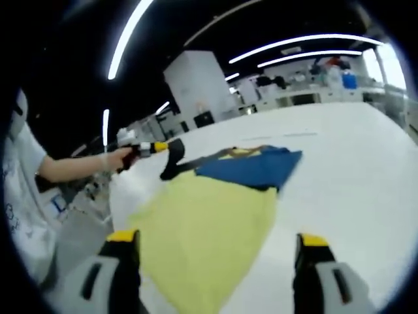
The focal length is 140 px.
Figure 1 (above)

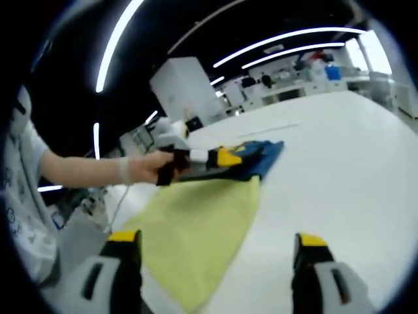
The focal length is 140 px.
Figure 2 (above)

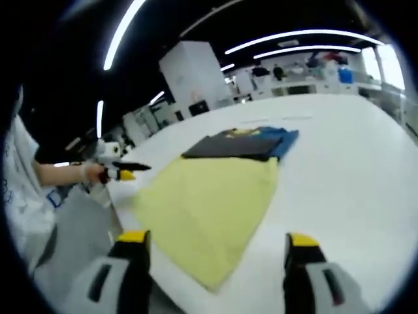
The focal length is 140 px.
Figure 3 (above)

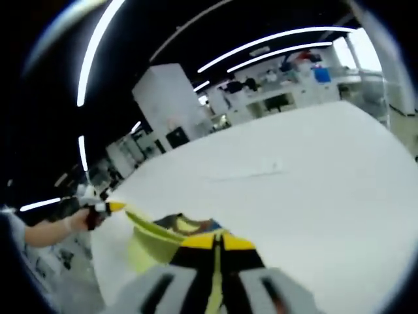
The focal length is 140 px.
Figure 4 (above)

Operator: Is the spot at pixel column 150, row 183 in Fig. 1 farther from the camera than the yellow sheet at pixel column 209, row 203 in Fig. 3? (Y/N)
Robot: Y.
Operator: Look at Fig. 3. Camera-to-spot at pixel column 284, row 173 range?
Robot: Roughly 8.9 inches.
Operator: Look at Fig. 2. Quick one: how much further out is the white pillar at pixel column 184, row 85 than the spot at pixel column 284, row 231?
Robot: Roughly 94.5 inches.
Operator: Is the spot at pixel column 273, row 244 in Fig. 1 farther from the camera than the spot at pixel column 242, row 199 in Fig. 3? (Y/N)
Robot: N.
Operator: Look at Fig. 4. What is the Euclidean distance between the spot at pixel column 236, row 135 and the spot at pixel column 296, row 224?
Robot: Roughly 25.3 inches.
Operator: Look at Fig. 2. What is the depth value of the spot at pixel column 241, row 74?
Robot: Roughly 199.4 inches.
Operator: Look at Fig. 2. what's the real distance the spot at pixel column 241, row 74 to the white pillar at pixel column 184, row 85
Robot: Roughly 157.4 inches.
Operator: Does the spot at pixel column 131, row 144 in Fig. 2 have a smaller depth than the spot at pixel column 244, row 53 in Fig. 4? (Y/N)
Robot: N.
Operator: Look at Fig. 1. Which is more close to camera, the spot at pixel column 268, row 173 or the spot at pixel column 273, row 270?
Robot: The spot at pixel column 273, row 270.
